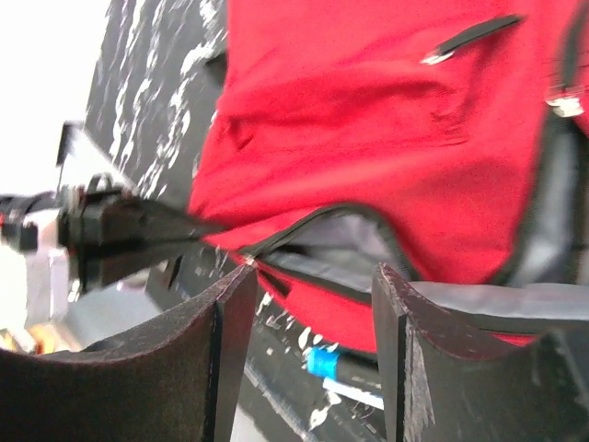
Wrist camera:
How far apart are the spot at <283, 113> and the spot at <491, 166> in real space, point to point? 6.3 inches
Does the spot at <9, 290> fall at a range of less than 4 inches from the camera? No
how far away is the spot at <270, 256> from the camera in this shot 12.7 inches
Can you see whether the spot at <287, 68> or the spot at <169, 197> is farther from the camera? The spot at <169, 197>
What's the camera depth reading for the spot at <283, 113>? 12.4 inches
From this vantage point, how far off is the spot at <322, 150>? 12.1 inches
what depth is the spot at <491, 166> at 9.0 inches
